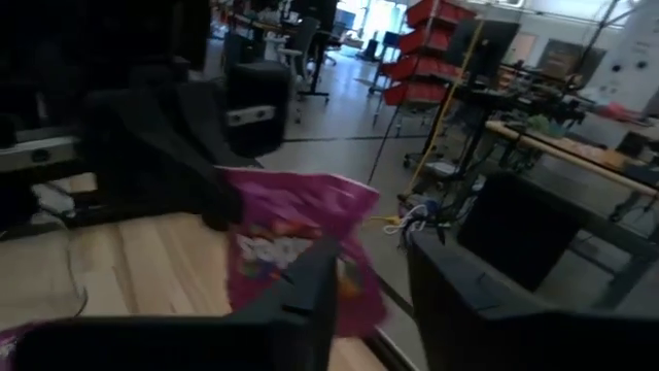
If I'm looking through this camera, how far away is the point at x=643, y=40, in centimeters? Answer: around 333.3 centimeters
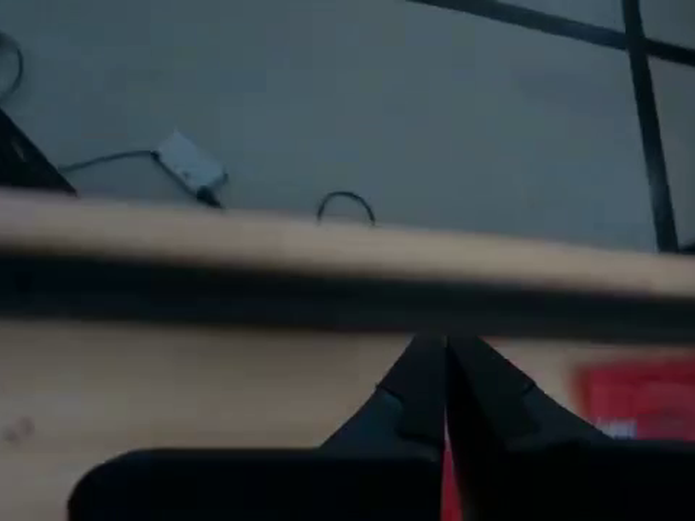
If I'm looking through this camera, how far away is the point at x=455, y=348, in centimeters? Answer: around 8.8 centimeters
